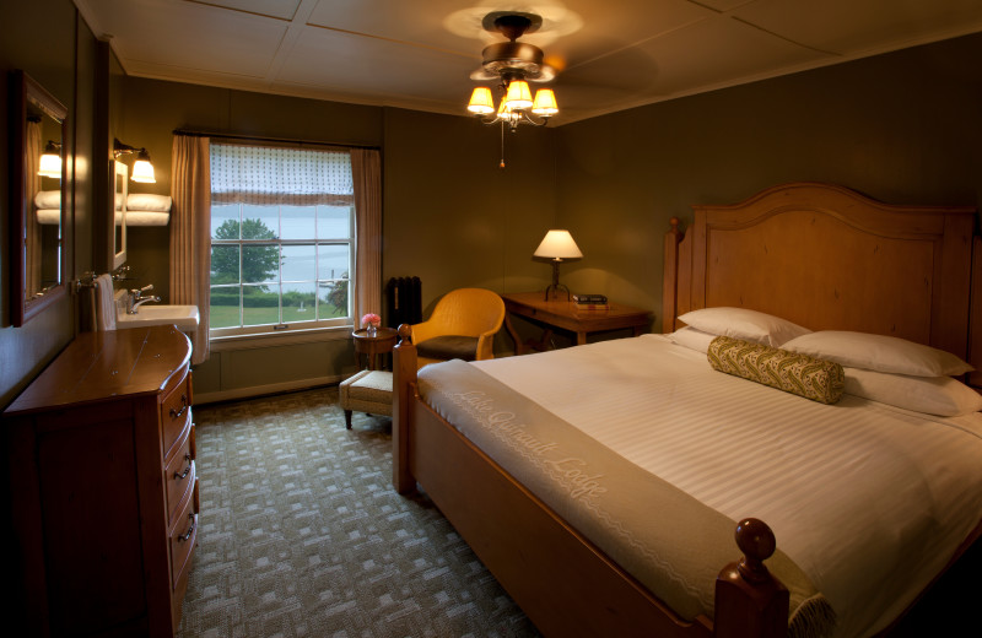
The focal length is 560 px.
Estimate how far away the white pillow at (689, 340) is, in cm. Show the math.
Edge pixels: (670, 334), (708, 347)
True size: about 25.0 cm
Size in pixels = sqrt((708 - 670)^2 + (347 - 334)^2) = 40 px
Depth = focal length * true size / size in pixels = 560 * 25.0 / 40 = 350.0 cm
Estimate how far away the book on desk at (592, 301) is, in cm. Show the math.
Edge pixels: (572, 302), (608, 302)
True size: about 28.1 cm
Size in pixels = 608 - 572 = 36 px
Depth = focal length * true size / size in pixels = 560 * 28.1 / 36 = 437.1 cm
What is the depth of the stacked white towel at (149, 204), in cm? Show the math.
Edge pixels: (127, 201), (171, 203)
True size: about 29.1 cm
Size in pixels = sqrt((171 - 127)^2 + (203 - 201)^2) = 44 px
Depth = focal length * true size / size in pixels = 560 * 29.1 / 44 = 370.4 cm
